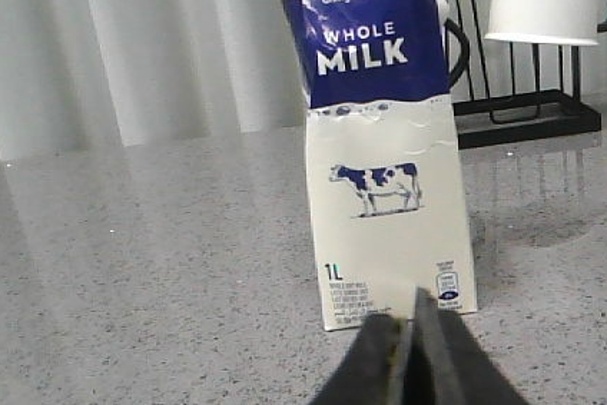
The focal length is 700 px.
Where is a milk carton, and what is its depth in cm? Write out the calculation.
Location: (375, 115)
Endpoints: (308, 107), (450, 90)
Size in pixels = √((450 − 308)² + (107 − 90)²) = 143 px
True size ≈ 6.0 cm
Depth = focal length × true size ÷ size in pixels = 700 × 6.0 ÷ 143 = 29.4 cm
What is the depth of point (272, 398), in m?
0.293
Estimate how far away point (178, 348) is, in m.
0.341
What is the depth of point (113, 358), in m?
0.339
